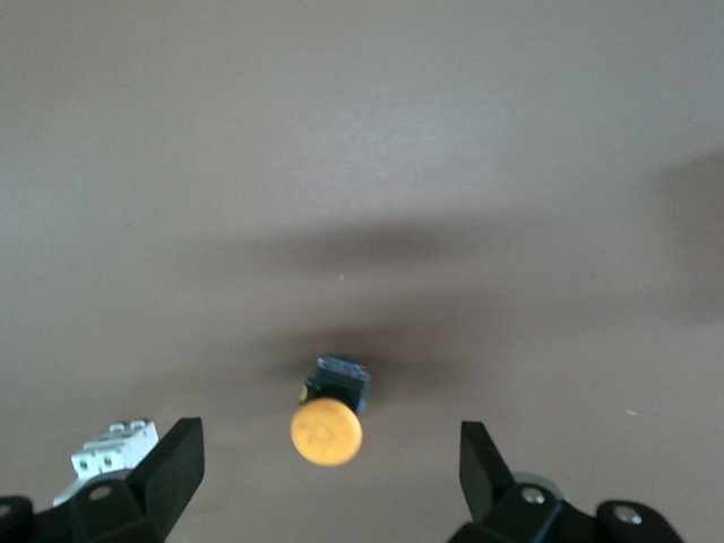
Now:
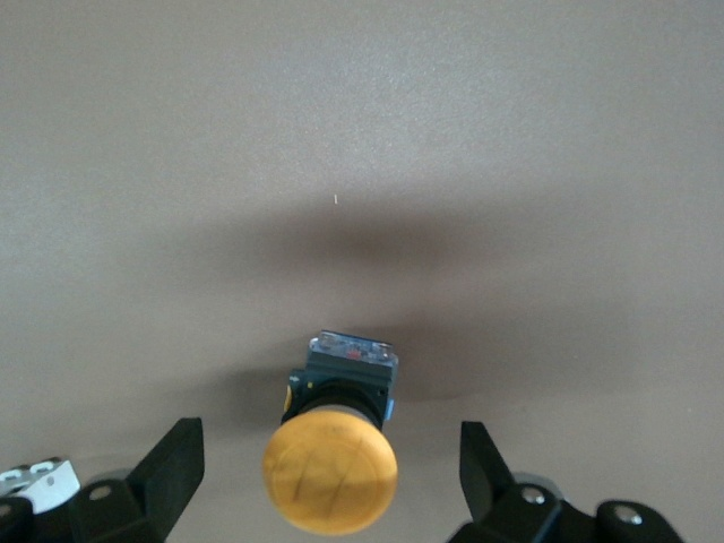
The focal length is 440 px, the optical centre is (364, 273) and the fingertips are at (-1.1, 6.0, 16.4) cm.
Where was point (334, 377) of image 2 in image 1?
[331, 384]
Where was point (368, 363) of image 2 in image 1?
[351, 377]
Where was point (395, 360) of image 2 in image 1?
[367, 377]
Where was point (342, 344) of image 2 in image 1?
[337, 364]
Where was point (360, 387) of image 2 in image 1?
[345, 390]
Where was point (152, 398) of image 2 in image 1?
[212, 375]
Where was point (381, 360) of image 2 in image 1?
[359, 376]
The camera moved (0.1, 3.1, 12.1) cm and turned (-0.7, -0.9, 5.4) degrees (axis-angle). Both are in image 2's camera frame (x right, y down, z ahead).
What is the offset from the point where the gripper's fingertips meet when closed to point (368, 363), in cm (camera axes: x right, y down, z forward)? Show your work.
In image 1: (351, 377)
Lens distortion: small
Without the rotation = (351, 377) rotated by (0.7, 0.9, -5.4) degrees = (367, 372)
Disparity in y = 372 - 363 = 9 px, too small to triangulate
Estimated depth ≈ 17.1 cm
Right of the camera = (x - centre x) * depth / focal length = (368 - 364) * 17.1 / 440 = 0.2 cm
Down from the camera = (y - centre y) * depth / focal length = (363 - 273) * 17.1 / 440 = 3.5 cm
From the fingertips = (right, down, depth) - fingertips = (0.2, 3.5, 17.1) - (-1.1, 6.0, 16.4) = (1.3, -2.5, 0.7) cm
Between the fingers? no
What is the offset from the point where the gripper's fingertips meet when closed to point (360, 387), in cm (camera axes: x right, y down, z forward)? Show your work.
In image 1: (345, 390)
Lens distortion: small
Without the rotation = (345, 390) rotated by (0.7, 0.9, -5.4) degrees = (363, 385)
Disparity in x = 363 - 360 = 3 px, too small to triangulate
Estimated depth ≈ 15.5 cm
Right of the camera = (x - centre x) * depth / focal length = (360 - 364) * 15.5 / 440 = -0.1 cm
Down from the camera = (y - centre y) * depth / focal length = (387 - 273) * 15.5 / 440 = 4.0 cm
From the fingertips = (right, down, depth) - fingertips = (-0.1, 4.0, 15.5) - (-1.1, 6.0, 16.4) = (1.0, -2.0, -0.9) cm
Between the fingers? no
